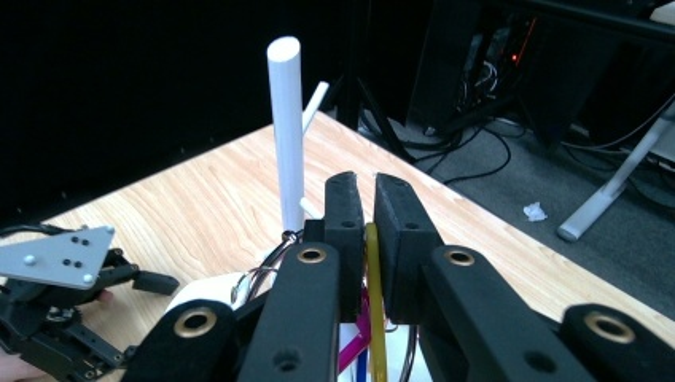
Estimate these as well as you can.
Question: How long would a straight line from the spot at 672,191 to the post at 287,136 be? Roughly is fine.
Answer: 1.9 m

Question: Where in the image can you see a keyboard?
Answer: not in this picture

Question: Guess how far the spot at 464,147 is from the lens. Roughly is fine.
Answer: 1.7 m

Question: Camera distance of the spot at 586,167? Roughly is fine.
Answer: 1.6 m

